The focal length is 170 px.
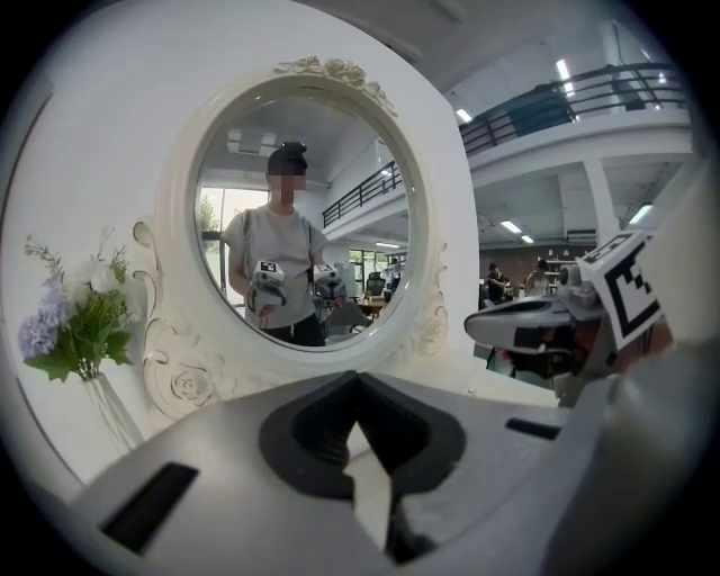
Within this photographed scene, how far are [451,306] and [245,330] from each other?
0.52 m

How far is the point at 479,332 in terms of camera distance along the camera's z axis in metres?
0.14

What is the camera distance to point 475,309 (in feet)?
2.09

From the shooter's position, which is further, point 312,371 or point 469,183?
point 469,183

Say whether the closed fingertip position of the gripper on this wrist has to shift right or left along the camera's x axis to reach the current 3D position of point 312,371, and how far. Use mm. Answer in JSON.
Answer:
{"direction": "left", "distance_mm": 82}

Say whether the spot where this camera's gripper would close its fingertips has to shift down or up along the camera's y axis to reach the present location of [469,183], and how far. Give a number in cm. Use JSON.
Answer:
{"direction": "up", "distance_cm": 51.0}

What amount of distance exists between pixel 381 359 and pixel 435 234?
0.32 metres

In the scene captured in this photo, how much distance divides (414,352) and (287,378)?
29.8 centimetres

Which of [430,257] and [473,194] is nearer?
[430,257]

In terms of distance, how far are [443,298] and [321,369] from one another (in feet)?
1.19

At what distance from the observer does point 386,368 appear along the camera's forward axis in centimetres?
35.3

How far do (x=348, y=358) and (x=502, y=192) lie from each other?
3.76 meters

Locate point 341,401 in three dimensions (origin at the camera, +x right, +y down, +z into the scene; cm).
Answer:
(-0.9, 6.4, 8.4)

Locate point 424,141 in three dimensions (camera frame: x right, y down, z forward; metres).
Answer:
(0.190, -0.419, 0.375)

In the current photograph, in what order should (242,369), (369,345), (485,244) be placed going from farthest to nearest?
(485,244), (369,345), (242,369)

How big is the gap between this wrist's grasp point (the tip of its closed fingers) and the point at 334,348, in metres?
0.22

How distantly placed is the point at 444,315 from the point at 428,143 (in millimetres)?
505

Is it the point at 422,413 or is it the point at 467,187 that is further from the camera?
the point at 467,187

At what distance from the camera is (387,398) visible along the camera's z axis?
0.07m

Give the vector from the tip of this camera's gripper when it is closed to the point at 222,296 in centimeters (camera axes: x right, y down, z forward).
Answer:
(-20.1, -4.1, 9.4)

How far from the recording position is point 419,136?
35.8 cm

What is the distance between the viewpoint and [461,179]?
534 mm

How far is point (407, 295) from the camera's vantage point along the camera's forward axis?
0.38 meters

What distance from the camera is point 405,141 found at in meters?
0.33

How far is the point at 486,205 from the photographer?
2843mm

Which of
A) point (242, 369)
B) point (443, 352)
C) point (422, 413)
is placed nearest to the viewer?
point (422, 413)

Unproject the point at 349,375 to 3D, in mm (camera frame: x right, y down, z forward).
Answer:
(-5, 55, 99)
